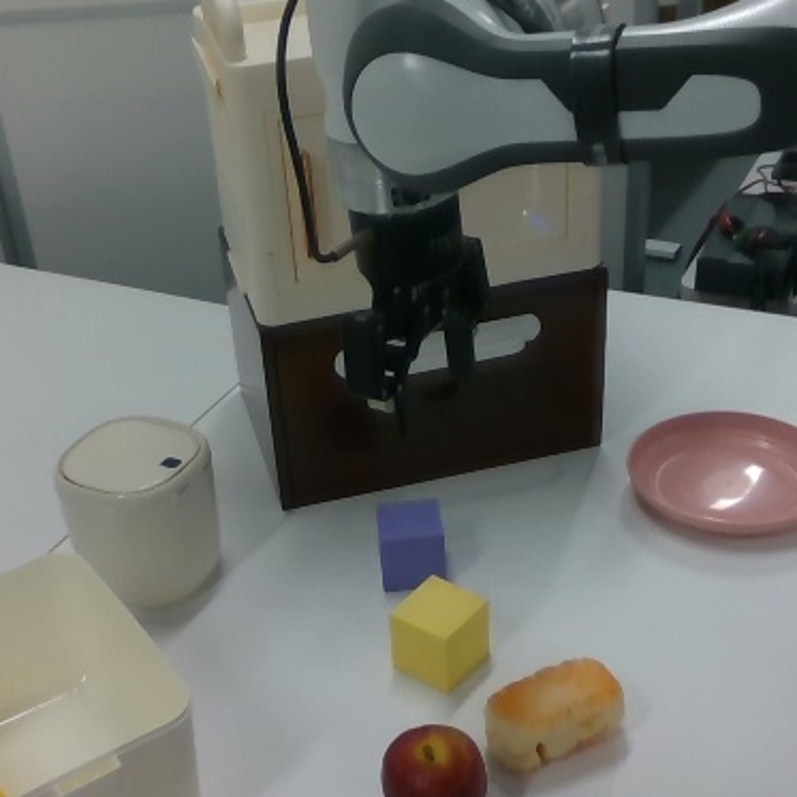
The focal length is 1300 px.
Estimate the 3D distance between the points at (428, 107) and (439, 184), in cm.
5.4
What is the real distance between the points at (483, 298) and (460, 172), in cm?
27.3
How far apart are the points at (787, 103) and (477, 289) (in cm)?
37.0
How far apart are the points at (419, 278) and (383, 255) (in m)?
0.029
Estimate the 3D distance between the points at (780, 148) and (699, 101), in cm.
4.8
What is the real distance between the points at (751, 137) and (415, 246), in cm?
27.3
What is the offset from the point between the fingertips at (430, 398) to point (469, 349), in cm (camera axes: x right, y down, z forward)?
2.9, -3.7, 1.1
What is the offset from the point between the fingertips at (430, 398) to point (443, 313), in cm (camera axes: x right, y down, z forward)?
0.7, -6.0, -3.3
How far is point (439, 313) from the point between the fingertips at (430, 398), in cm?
7.1
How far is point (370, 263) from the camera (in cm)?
87.2
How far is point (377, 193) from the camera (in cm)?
82.8
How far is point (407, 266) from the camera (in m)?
0.859
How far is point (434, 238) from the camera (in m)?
0.854
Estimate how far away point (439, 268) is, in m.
0.865
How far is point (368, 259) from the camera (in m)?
0.871
